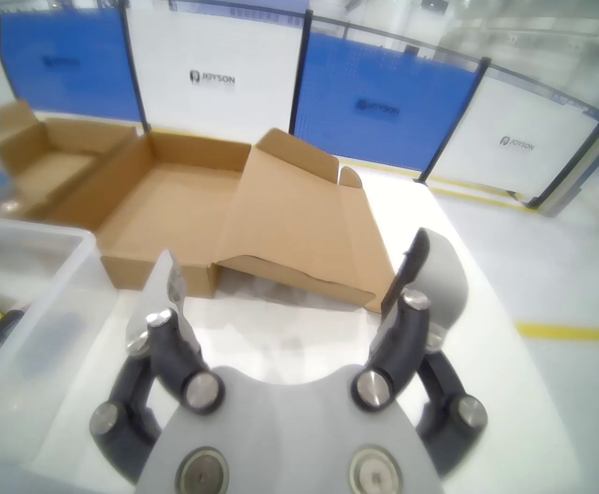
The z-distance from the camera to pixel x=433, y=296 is 7.5 cm.
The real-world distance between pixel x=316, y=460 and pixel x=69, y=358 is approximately 26.9 cm.
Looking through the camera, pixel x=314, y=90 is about 195.5 cm away.
